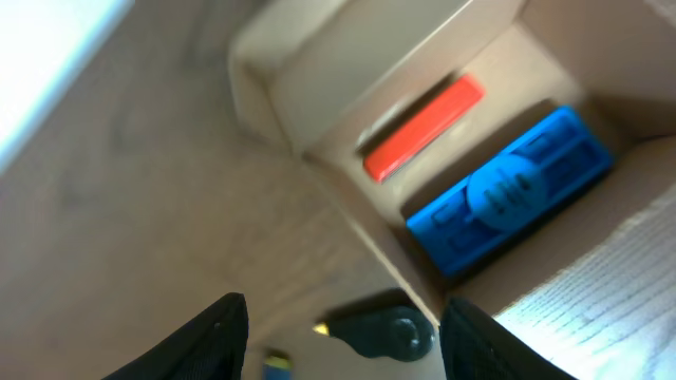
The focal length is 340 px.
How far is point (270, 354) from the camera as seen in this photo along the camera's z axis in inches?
11.91

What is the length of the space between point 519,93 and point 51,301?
19.13 inches

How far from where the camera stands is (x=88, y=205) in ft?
1.127

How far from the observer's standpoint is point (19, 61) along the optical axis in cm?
33.5

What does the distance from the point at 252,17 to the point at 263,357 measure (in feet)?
1.006

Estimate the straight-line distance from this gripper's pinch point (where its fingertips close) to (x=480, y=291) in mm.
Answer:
166

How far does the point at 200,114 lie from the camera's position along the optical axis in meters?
0.319

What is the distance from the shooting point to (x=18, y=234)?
1.185 feet

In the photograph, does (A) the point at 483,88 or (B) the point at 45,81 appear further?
(B) the point at 45,81

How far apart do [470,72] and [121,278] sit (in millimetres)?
372

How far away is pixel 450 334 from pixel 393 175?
204 mm

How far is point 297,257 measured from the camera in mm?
299

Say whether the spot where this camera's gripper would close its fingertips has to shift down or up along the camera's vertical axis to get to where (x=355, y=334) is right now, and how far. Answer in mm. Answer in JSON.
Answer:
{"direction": "down", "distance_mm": 80}

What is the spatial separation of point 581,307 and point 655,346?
5.3 centimetres

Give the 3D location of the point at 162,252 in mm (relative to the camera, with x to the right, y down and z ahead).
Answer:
(-171, 60, 326)

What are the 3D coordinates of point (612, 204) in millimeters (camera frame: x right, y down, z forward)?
(160, 8, 200)

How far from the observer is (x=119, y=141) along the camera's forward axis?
33.7 cm

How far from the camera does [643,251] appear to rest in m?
0.246

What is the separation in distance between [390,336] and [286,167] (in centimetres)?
16.2

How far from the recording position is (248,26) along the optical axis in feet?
1.010

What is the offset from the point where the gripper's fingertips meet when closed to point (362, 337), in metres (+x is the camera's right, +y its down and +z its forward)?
(0.018, 0.082, 0.174)

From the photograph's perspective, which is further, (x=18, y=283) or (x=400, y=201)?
(x=18, y=283)

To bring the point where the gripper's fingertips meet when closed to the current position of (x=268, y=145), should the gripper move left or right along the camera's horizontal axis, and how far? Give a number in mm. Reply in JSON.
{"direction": "left", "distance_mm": 63}

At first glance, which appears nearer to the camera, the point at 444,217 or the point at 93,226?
the point at 444,217

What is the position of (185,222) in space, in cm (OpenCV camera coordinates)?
(-14.6, 3.0, 32.1)
